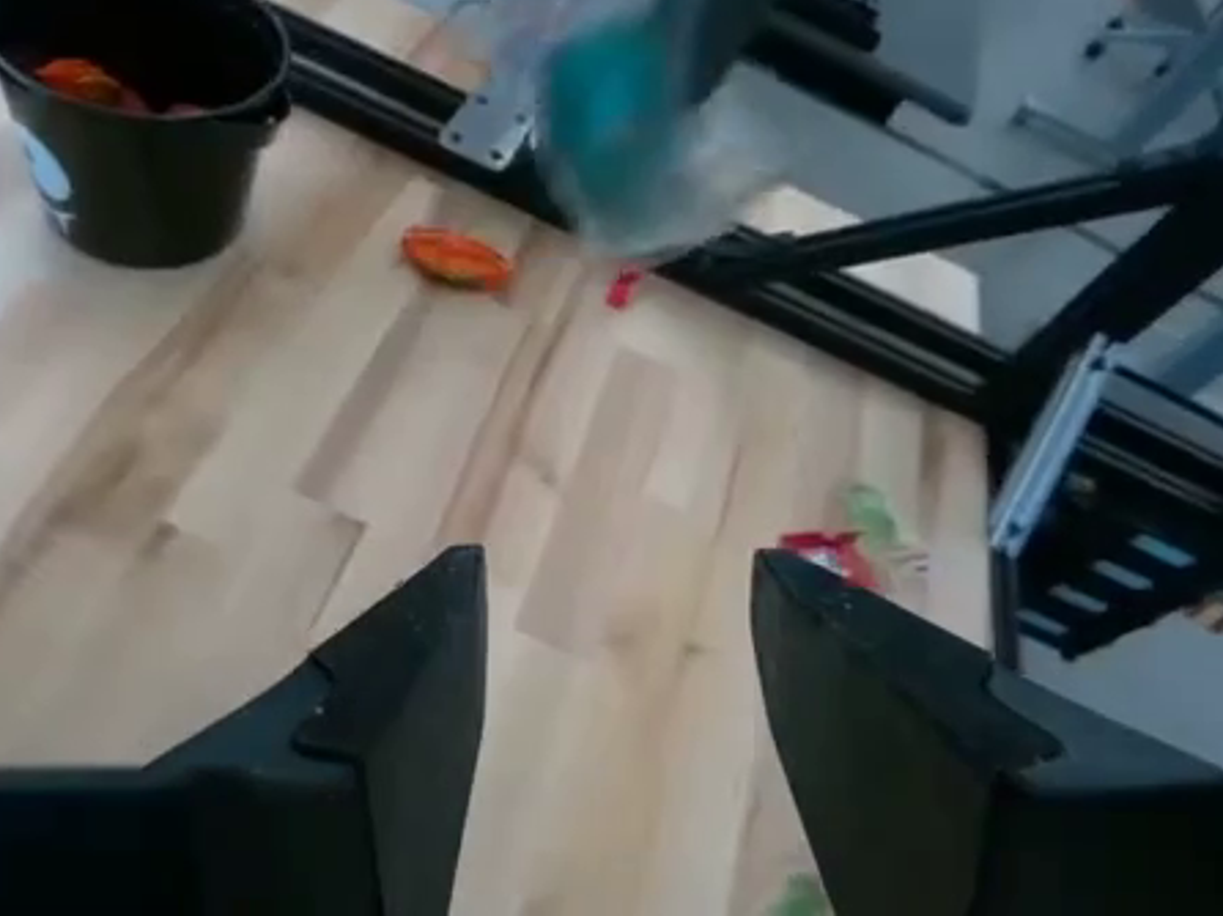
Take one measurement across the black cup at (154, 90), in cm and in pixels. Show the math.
Actual size ≈ 14.0 cm
Endpoints: (25, 141), (285, 40)
Size in pixels = sqrt((285 - 25)^2 + (141 - 40)^2) = 279 px
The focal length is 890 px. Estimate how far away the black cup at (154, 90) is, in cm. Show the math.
Depth = focal length * actual size / size in pixels = 890 * 14.0 / 279 = 44.7 cm
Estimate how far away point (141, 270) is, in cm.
49.5
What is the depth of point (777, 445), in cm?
56.7
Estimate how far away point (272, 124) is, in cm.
45.5
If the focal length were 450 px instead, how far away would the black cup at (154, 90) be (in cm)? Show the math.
Depth = focal length * actual size / size in pixels = 450 * 14.0 / 279 = 22.6 cm
